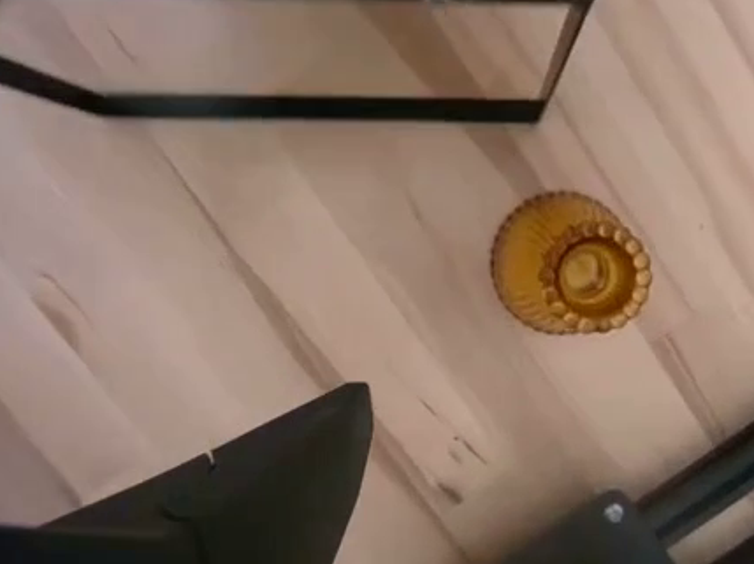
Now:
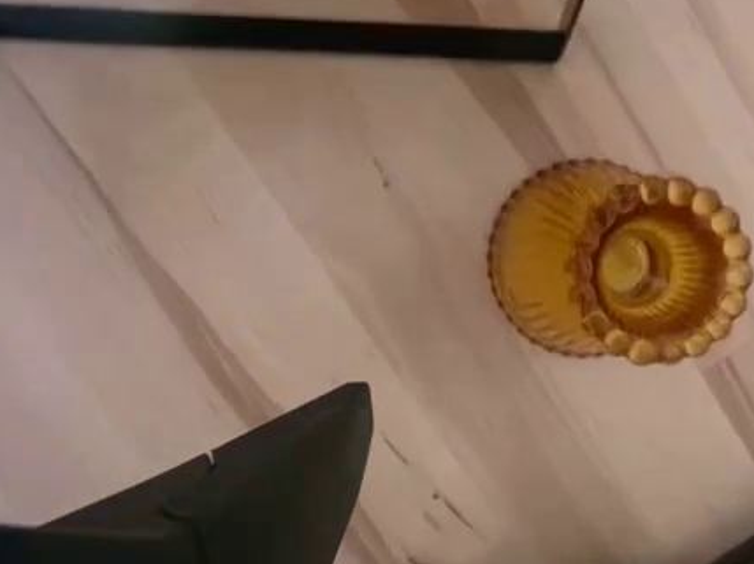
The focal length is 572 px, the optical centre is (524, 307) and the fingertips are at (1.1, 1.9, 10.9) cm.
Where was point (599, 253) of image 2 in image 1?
[559, 266]
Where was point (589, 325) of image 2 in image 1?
[556, 312]
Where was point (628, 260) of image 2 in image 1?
[584, 267]
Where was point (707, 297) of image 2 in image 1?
[626, 291]
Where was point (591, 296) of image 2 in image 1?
[553, 294]
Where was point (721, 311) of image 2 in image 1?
[633, 300]
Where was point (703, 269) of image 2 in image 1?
[625, 274]
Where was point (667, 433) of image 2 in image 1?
[624, 388]
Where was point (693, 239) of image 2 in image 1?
[618, 256]
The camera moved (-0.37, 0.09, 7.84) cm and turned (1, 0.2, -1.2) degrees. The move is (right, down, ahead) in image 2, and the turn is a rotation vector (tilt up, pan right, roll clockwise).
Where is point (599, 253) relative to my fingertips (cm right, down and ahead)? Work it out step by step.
Match in image 1: (559, 266)
Lens distortion: small
Corrected for the turn = (559, 266) rotated by (-1, -0.2, 1.2) degrees = (558, 277)
Parallax in x = 558 − 599 = -41 px
Pixels from centre = 558 − 524 = 34 px
Depth = (focal length × move right − pixels from centre × move ahead) ÷ parallax = (572 × (-0.37) − 34 × 7.84) ÷ (-41) = (-211.64 − 266.56) ÷ (-41) = -478.2 ÷ (-41) = 11.7 cm
Right of the camera = (x − centre x) × depth ÷ focal length = (599 − 524) × 11.7 ÷ 572 = 1.5 cm
Down from the camera = (y − centre y) × depth ÷ focal length = (253 − 307) × 11.7 ÷ 572 = -1.1 cm
Offset = (right, down, depth) − fingertips = (1.5, -1.1, 11.7) − (1.1, 1.9, 10.9) = (0.4, -3.0, 0.8) cm
Between the fingers? no
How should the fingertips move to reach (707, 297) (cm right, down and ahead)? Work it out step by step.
Match in image 1: (626, 291)
Lens distortion: small
Corrected for the turn = (626, 291) rotated by (-1, -0.2, 1.2) degrees = (624, 303)
Parallax in x = 624 − 707 = -83 px
Pixels from centre = 624 − 524 = 100 px
Depth = (focal length × move right − pixels from centre × move ahead) ÷ parallax = (572 × (-0.37) − 100 × 7.84) ÷ (-83) = (-211.64 − 784) ÷ (-83) = -995.64 ÷ (-83) = 12.0 cm
Right of the camera = (x − centre x) × depth ÷ focal length = (707 − 524) × 12.0 ÷ 572 = 3.8 cm
Down from the camera = (y − centre y) × depth ÷ focal length = (297 − 307) × 12.0 ÷ 572 = -0.2 cm
Offset = (right, down, depth) − fingertips = (3.8, -0.2, 12.0) − (1.1, 1.9, 10.9) = (2.7, -2.1, 1.1) cm
Between the fingers? no
